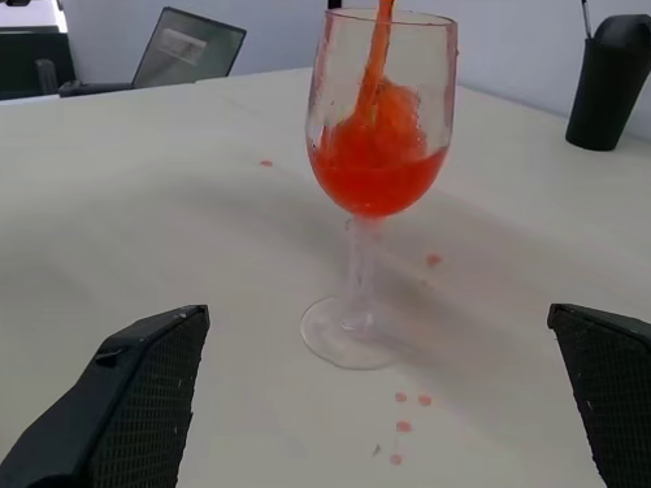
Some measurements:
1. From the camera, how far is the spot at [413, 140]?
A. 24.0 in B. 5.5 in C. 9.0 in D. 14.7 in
C.
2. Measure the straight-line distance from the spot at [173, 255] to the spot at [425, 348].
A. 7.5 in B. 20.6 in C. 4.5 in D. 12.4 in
A.
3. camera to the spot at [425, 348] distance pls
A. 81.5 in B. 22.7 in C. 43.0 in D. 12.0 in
D.
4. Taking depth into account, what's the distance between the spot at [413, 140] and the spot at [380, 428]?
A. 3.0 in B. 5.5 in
B.
